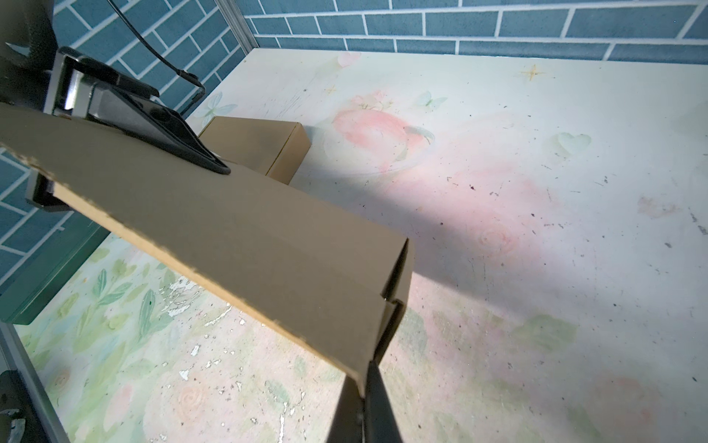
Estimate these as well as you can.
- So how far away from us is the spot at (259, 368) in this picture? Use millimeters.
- 272 millimeters
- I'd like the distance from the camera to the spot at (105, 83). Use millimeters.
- 162 millimeters
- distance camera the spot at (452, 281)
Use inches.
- 10.4 inches
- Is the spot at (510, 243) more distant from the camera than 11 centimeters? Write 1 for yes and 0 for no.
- 1
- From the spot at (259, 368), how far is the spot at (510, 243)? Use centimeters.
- 30.0 centimeters
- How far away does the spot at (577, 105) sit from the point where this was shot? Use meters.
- 0.326 meters
